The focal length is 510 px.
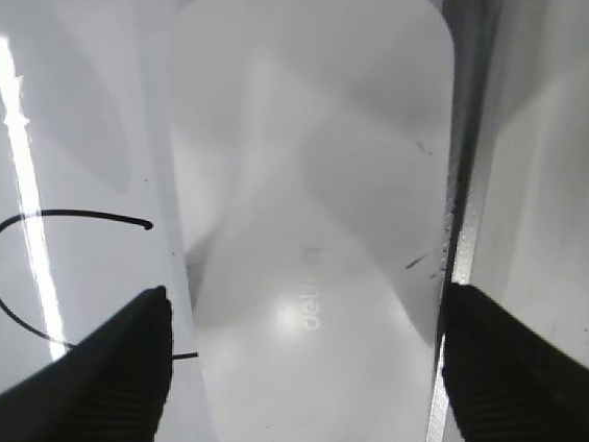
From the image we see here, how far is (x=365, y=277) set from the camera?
0.118 meters

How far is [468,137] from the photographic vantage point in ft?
0.449

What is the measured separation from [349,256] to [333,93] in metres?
0.037

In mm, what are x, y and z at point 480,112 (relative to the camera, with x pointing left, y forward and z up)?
(-49, 134, 29)

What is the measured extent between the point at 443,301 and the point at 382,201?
0.093ft

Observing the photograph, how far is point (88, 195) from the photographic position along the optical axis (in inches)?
5.97

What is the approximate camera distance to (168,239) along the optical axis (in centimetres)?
15.5

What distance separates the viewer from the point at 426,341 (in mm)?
124

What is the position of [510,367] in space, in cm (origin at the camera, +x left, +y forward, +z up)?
(-3.6, 8.4, -2.4)

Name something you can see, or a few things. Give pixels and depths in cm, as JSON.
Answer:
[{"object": "eraser", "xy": [313, 212], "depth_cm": 11.3}]

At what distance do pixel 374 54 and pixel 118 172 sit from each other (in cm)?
8.3

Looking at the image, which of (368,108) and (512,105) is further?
(512,105)

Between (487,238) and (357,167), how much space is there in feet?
0.220

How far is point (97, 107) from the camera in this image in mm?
140

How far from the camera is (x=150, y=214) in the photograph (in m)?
0.152

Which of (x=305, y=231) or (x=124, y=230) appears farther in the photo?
(x=124, y=230)

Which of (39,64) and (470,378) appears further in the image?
(39,64)

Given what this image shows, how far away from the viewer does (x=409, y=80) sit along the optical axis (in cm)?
10.2
